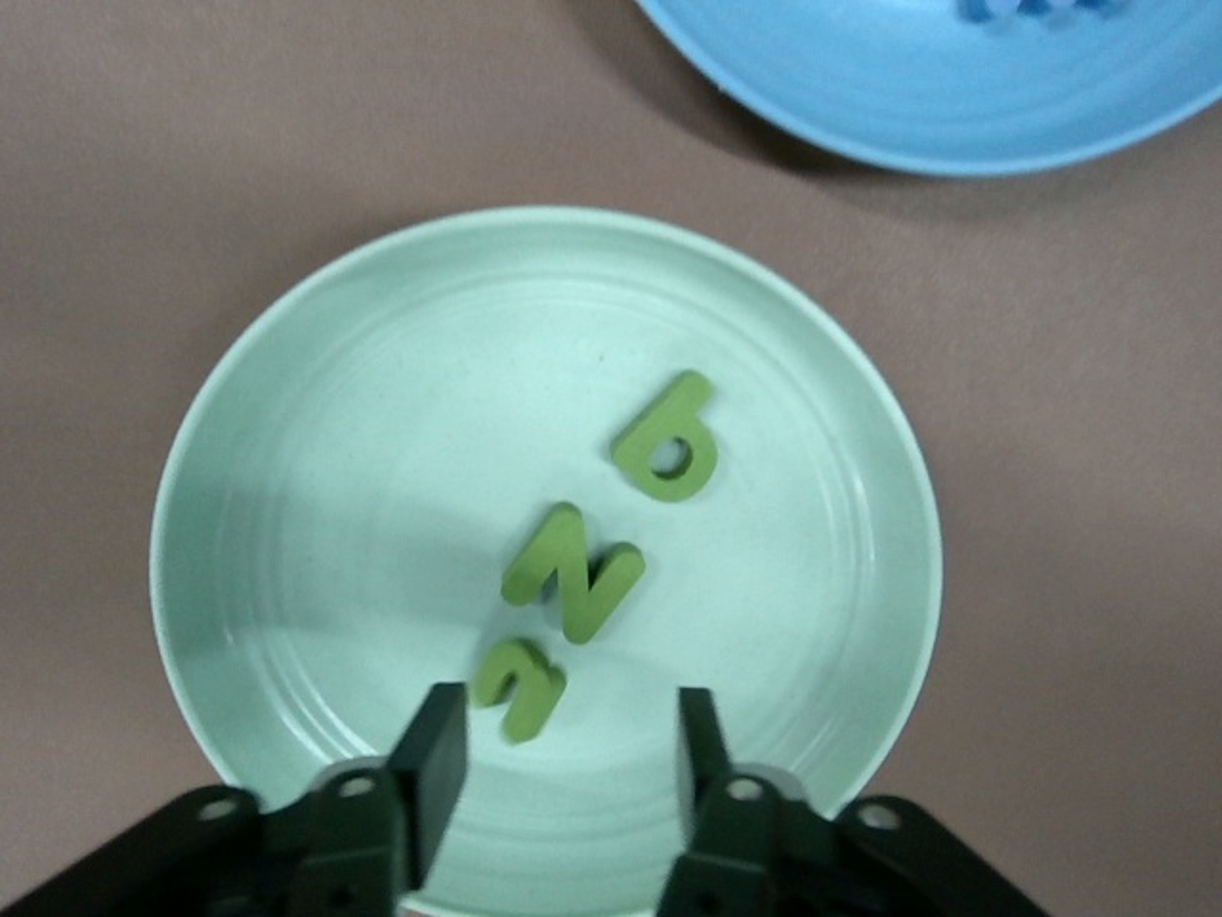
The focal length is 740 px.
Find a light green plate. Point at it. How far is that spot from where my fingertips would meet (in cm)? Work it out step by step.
Where the fingertips would meet: at (570, 746), depth ≈ 16.4 cm
Light green plate: at (443, 386), depth ≈ 18.9 cm
Forward = object depth − fingertip depth = 18.9 − 16.4 = 2.5 cm
Right of the fingertips ≈ -3.4 cm
Down from the fingertips ≈ -8.3 cm
Total distance = √(forward² + right² + down²) = √(2.5² + (-3.4)² + (-8.3)²) = 9.3 cm
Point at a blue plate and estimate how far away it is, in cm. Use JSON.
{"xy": [940, 86], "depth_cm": 17.7}
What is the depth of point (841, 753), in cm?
20.3
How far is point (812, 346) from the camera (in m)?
0.178
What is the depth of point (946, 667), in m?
0.223
